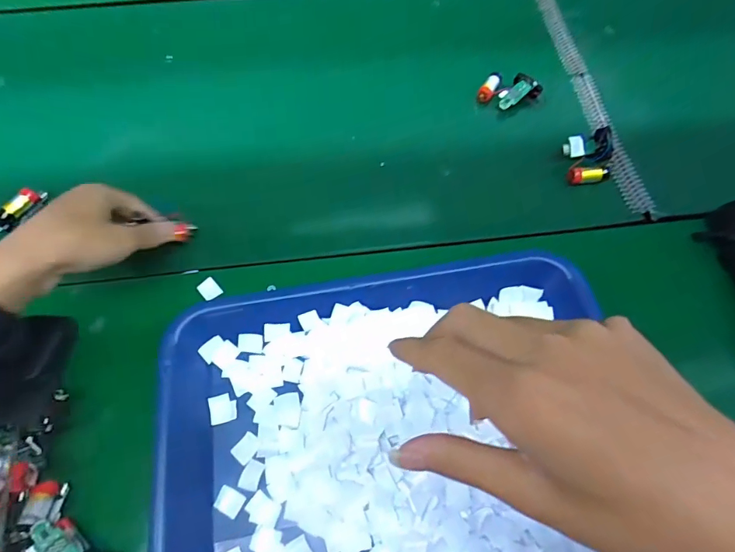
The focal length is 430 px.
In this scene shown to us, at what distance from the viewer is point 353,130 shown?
578 millimetres

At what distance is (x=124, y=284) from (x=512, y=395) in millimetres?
352

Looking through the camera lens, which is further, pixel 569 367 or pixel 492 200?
pixel 492 200

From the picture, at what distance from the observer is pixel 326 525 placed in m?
0.295

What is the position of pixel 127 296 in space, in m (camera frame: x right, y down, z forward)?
(-0.213, 0.018, 0.384)

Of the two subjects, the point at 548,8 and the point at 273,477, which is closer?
the point at 273,477

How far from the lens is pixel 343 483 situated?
30.1 centimetres

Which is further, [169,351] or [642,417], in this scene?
[169,351]

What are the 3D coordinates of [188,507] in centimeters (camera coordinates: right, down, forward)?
(-12.2, 15.8, 29.5)

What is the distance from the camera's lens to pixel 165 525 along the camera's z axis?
274mm

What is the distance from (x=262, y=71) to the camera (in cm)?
57.6

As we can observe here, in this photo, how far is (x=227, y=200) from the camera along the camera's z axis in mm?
587

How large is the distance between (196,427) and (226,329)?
7.7 centimetres

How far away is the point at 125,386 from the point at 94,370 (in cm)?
2.8

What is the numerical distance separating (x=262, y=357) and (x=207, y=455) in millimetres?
81

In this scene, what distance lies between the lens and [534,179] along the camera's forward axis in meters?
0.458

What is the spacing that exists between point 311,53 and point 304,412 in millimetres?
474

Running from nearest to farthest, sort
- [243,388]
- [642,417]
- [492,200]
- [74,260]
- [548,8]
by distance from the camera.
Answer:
[642,417]
[74,260]
[243,388]
[492,200]
[548,8]

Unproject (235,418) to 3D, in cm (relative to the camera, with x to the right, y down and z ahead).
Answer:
(-10.0, 10.9, 32.9)

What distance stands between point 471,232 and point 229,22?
1.338 feet

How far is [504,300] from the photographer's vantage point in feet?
1.213

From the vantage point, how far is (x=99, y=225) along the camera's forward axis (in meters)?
0.304

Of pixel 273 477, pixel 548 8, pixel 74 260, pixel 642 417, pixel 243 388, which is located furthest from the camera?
pixel 548 8
